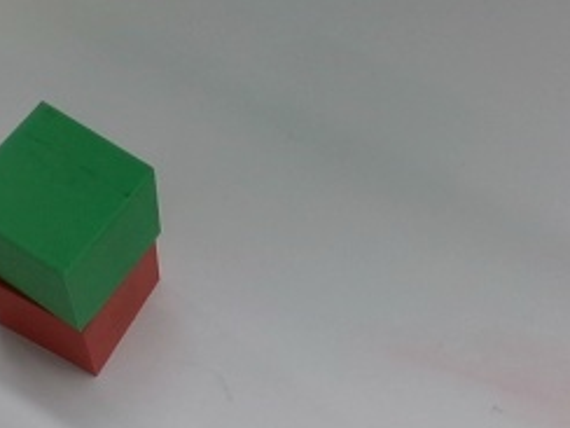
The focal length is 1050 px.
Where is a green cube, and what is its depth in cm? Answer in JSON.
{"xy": [57, 202], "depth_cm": 36.4}
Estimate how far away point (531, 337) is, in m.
0.454
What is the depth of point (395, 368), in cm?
44.5
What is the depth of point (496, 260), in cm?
47.2
